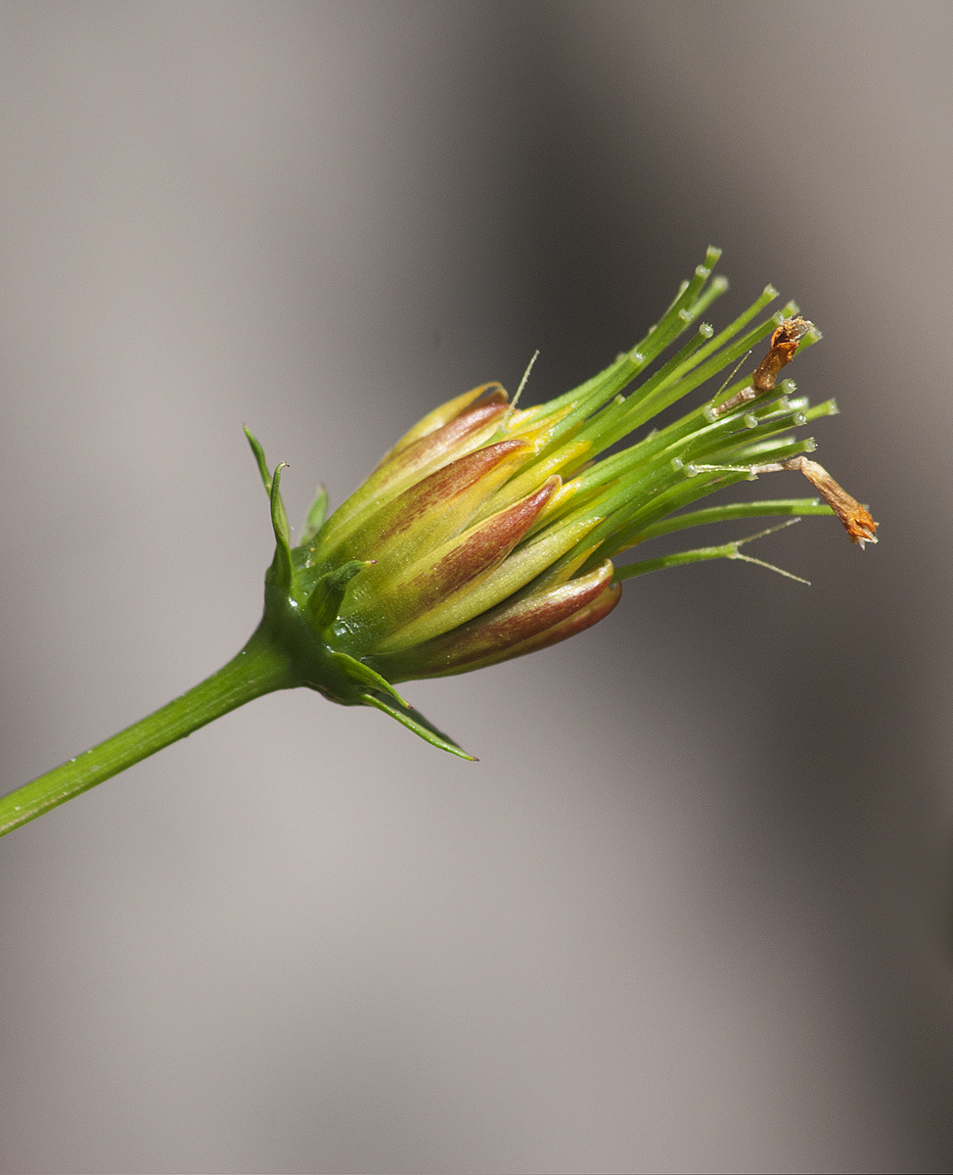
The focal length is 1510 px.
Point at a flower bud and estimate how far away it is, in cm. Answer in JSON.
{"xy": [529, 507], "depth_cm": 4.5}
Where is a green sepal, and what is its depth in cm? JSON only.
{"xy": [281, 534], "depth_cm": 4.5}
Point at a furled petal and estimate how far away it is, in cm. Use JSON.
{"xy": [435, 581], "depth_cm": 4.5}
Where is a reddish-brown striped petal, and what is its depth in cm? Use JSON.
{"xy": [508, 629], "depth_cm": 4.6}
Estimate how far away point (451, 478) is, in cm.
4.5
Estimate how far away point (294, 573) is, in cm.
4.7
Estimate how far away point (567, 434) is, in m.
0.046
